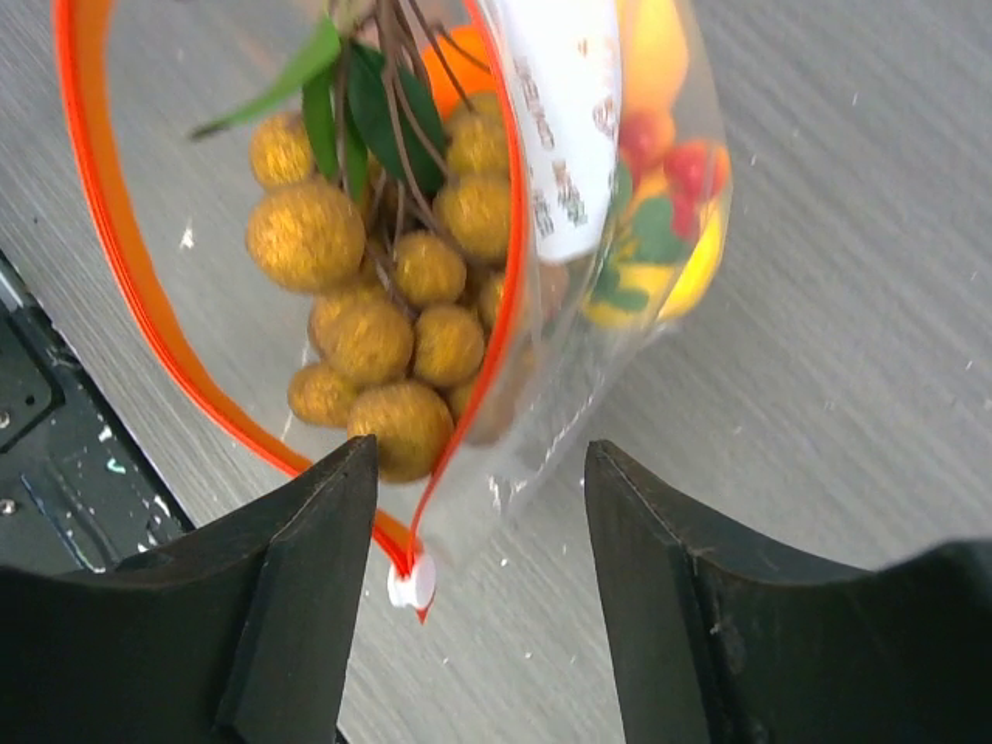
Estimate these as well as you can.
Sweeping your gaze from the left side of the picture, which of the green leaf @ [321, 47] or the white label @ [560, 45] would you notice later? The white label.
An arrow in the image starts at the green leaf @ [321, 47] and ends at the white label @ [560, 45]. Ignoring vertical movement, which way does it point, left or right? Right.
